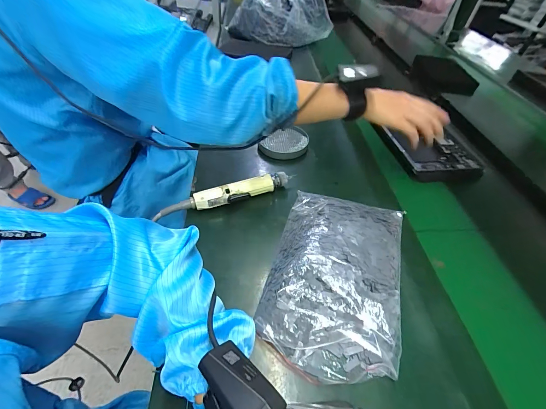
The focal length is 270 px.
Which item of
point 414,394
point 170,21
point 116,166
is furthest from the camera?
point 116,166

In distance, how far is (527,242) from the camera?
22.10 inches

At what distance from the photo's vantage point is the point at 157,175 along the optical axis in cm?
71.6

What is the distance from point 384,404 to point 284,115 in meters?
0.39

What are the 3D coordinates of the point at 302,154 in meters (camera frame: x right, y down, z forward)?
(0.065, -0.110, 0.594)

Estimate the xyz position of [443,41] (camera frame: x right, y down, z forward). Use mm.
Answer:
(898, -859, 1415)

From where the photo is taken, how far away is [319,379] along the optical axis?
309 mm

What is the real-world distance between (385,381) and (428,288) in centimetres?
15.0

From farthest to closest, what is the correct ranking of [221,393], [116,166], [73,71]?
[116,166]
[73,71]
[221,393]

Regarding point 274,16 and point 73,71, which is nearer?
point 73,71

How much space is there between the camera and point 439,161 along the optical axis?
1.943 feet

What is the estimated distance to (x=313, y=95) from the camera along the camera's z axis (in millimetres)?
429

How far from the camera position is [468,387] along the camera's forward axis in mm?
307

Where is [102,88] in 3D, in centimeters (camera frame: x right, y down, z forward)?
(-25.5, -17.4, 40.1)

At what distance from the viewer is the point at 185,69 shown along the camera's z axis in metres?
0.37

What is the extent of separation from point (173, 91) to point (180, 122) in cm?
4.2

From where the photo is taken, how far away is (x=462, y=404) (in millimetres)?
298

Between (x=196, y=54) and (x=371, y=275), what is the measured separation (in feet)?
1.30

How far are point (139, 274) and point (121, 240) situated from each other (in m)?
0.04

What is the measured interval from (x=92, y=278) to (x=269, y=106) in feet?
0.96

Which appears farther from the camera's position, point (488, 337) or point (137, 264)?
point (488, 337)

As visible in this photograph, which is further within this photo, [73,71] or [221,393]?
[73,71]

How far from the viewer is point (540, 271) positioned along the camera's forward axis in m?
0.54
